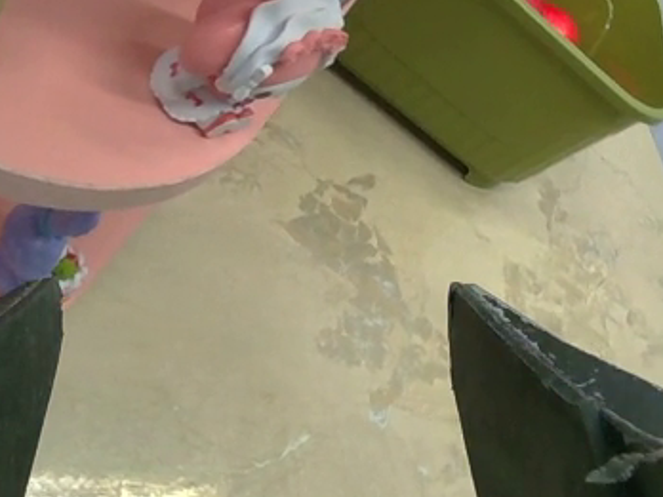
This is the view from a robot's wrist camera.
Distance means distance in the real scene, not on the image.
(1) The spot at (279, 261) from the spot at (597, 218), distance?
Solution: Around 446 mm
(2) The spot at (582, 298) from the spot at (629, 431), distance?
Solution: Around 672 mm
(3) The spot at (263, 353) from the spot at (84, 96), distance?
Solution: Around 273 mm
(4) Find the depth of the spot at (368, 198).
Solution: Around 590 mm
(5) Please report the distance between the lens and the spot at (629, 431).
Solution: Around 82 mm
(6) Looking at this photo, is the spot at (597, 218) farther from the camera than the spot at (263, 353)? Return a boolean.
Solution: True
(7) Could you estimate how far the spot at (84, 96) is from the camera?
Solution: Around 219 mm
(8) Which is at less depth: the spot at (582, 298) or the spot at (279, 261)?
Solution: The spot at (279, 261)
